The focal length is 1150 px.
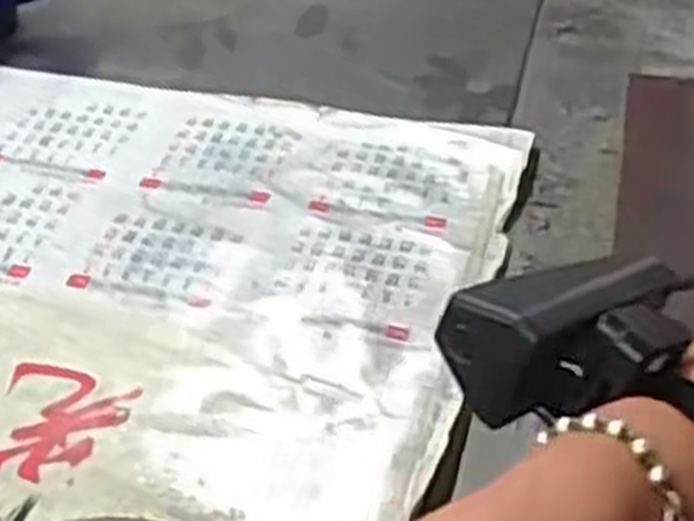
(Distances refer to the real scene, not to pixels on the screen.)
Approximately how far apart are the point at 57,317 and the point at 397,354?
13.5cm

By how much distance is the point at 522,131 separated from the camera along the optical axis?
0.538 metres

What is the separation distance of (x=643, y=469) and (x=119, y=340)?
0.804 feet

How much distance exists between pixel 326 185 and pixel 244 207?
3.9cm

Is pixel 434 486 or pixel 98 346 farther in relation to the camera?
pixel 98 346

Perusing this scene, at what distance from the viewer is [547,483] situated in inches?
9.84

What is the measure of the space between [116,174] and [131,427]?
6.11 inches

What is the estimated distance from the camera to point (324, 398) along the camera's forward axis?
0.419 metres

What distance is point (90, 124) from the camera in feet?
1.842

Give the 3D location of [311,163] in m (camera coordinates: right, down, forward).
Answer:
(-0.017, -0.045, 0.532)

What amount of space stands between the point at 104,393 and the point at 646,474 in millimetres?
229

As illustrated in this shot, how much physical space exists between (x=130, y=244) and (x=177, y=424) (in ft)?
0.340

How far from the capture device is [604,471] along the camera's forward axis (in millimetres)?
255

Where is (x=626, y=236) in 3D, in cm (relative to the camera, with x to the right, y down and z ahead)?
(12.3, -1.0, 50.3)

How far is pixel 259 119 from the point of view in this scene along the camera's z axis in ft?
1.813

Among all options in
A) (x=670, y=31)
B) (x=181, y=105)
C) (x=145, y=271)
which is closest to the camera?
(x=145, y=271)

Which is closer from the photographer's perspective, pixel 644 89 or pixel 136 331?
pixel 136 331

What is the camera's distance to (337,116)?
54.9 centimetres

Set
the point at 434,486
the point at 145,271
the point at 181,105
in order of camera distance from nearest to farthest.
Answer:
the point at 434,486
the point at 145,271
the point at 181,105

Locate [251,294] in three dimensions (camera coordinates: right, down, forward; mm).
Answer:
(-38, 13, 468)

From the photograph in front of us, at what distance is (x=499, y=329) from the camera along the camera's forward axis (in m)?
0.289

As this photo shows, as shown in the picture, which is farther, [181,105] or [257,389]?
[181,105]

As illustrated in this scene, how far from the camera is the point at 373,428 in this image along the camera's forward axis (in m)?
0.407
